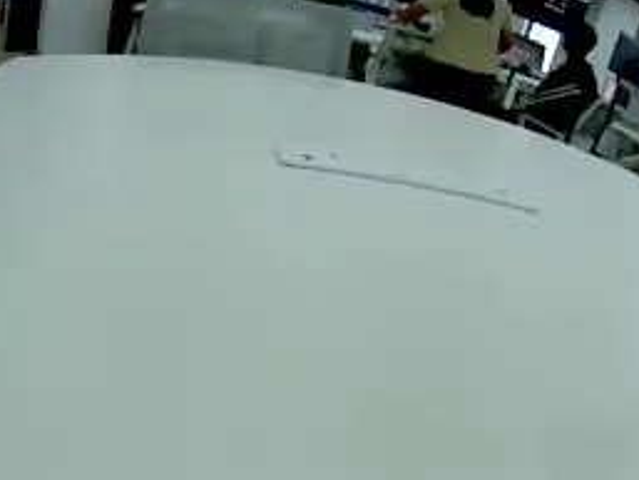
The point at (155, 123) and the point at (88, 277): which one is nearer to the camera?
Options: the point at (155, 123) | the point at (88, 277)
the point at (88, 277)
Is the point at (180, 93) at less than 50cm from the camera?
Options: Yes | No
No
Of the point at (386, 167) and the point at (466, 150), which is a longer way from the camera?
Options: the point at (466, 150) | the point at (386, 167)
the point at (466, 150)
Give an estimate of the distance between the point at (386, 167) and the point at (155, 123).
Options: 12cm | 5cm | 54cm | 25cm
25cm
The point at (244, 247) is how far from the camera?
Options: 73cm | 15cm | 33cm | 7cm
33cm
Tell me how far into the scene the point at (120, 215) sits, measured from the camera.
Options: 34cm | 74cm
34cm
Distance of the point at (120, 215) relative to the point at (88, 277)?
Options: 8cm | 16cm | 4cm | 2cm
8cm
